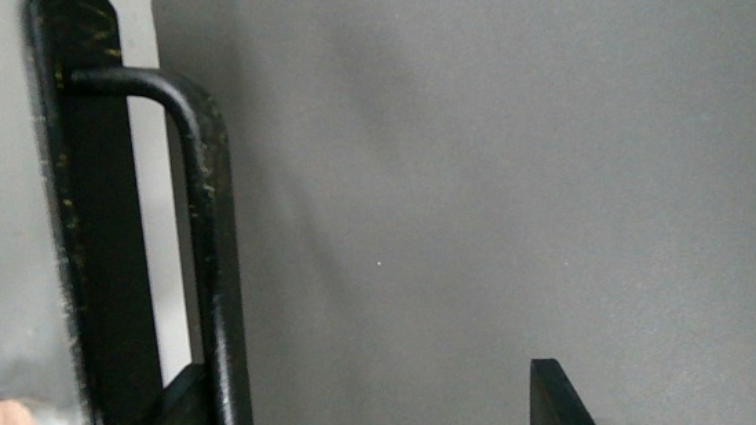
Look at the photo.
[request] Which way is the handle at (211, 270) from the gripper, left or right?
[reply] left
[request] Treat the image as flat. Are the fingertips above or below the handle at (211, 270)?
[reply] below
